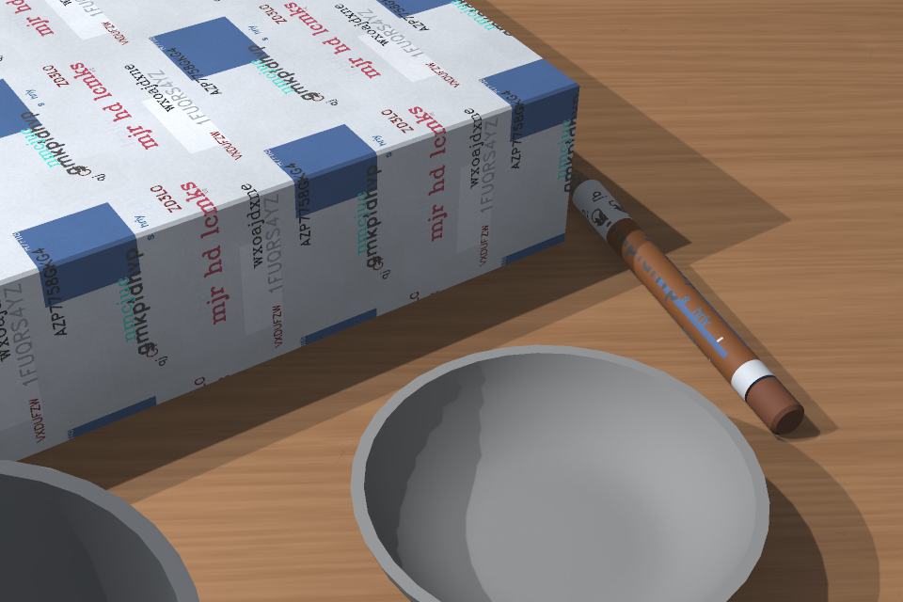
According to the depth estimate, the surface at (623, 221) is 44.1 cm from the camera.
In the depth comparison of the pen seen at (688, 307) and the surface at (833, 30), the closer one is the pen seen at (688, 307).
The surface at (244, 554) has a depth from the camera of 35.2 cm.
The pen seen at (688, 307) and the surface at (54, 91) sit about 17.8 cm from each other.
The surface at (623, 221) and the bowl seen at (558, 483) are 10.2 cm apart.
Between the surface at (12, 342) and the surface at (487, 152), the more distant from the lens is the surface at (487, 152).
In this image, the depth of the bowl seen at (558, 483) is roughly 36.8 cm.
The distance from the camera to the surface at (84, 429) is 37.9 cm.
